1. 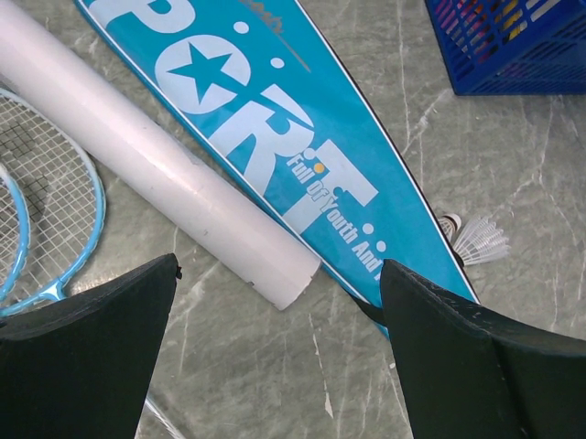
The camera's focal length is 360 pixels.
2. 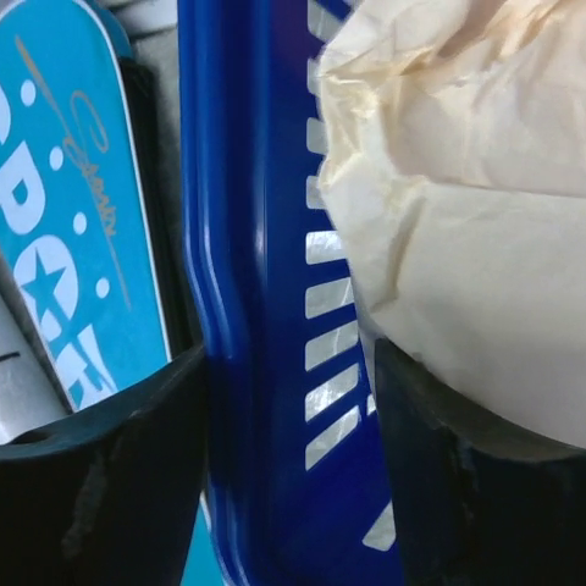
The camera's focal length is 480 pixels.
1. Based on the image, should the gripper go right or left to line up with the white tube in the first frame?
Left.
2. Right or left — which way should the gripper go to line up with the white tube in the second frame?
Left.
